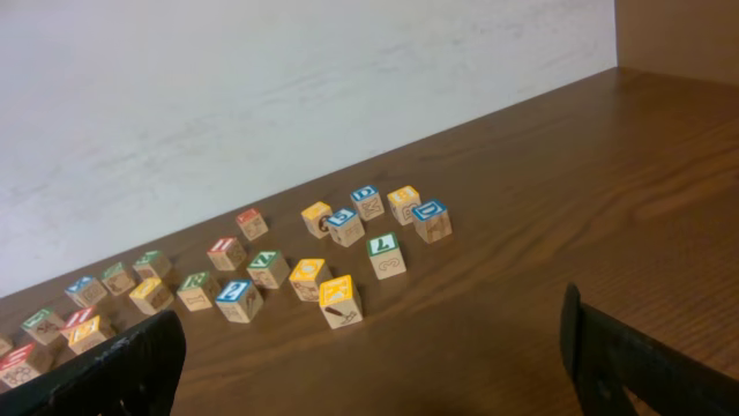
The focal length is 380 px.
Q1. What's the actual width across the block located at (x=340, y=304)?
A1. About 0.034 m.

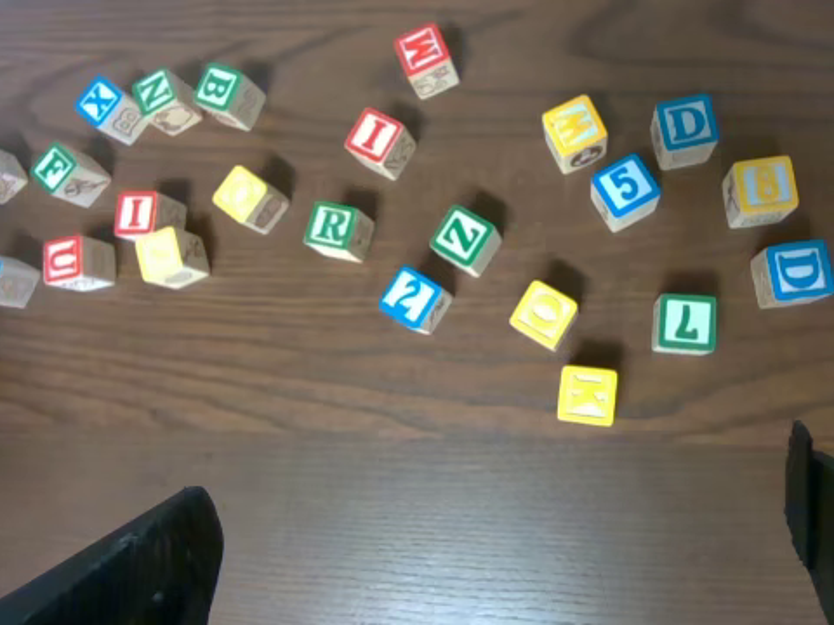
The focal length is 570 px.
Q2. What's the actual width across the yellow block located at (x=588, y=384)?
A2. About 0.029 m.

